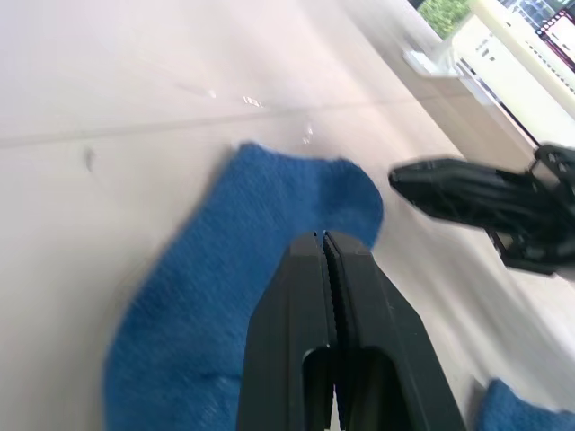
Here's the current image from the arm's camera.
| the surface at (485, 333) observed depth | 22 cm |
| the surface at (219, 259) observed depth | 15 cm |
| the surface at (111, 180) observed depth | 14 cm |
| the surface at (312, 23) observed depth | 34 cm |
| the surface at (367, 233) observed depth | 20 cm |
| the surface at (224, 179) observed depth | 17 cm |
